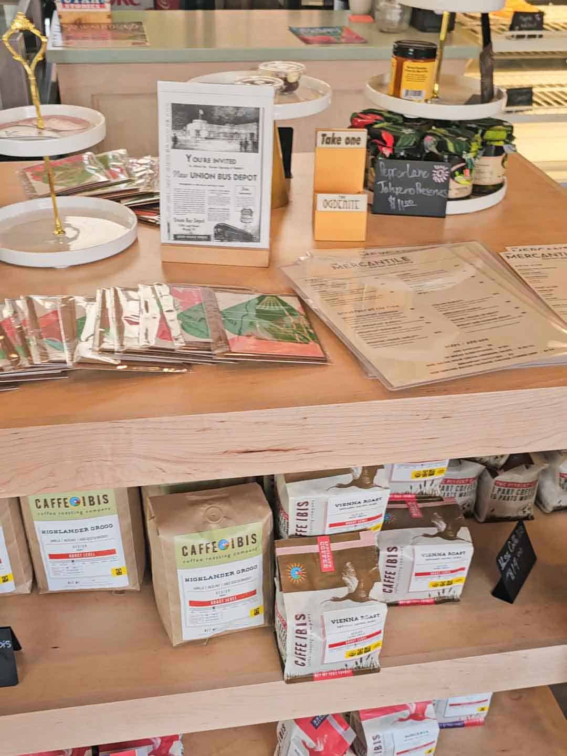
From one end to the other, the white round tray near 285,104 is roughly 0.21 metres.
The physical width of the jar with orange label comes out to 0.07 metres.
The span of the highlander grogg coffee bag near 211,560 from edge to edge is 0.16 metres.
